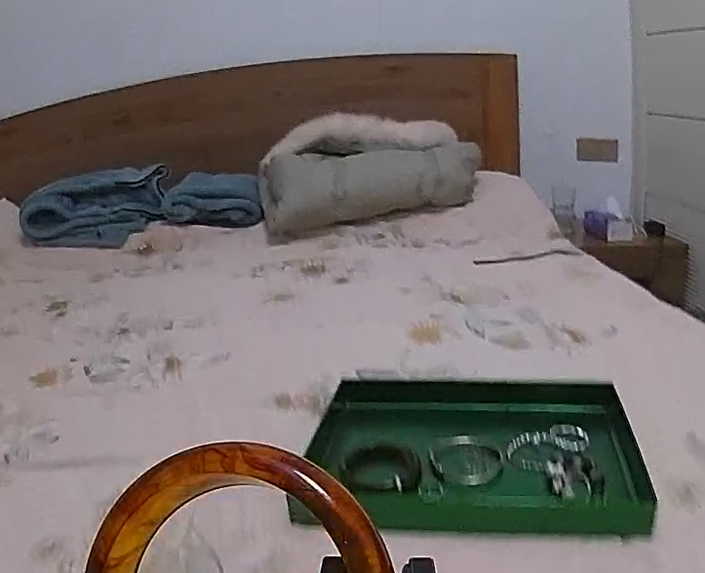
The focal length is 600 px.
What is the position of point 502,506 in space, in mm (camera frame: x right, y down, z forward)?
(114, 163, 420)

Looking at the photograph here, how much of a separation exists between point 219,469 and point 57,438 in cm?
61.8

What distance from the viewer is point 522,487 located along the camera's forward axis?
1.586 ft

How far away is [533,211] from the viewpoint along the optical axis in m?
1.48

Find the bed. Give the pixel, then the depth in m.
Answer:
[71,377], 0.795 m

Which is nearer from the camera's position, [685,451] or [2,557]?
[2,557]

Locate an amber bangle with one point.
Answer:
(208,562)

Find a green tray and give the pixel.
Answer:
[627,514]

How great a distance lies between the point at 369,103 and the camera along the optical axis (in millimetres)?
1829

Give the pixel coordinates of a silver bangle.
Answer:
[468,460]

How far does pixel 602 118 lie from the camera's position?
195.1 cm

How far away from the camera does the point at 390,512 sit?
1.443 ft

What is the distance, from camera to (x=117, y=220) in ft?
4.98

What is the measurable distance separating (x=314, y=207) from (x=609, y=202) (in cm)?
98.9

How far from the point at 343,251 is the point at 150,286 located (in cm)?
42.0

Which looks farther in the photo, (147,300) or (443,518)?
(147,300)

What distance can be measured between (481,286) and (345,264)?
0.30 metres

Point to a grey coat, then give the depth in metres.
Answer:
[364,172], 1.438 metres

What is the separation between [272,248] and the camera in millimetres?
1403

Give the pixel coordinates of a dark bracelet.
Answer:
(383, 468)

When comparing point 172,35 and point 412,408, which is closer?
point 412,408

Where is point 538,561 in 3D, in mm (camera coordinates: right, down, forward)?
(138, 198, 392)

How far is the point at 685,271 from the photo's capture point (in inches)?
66.65
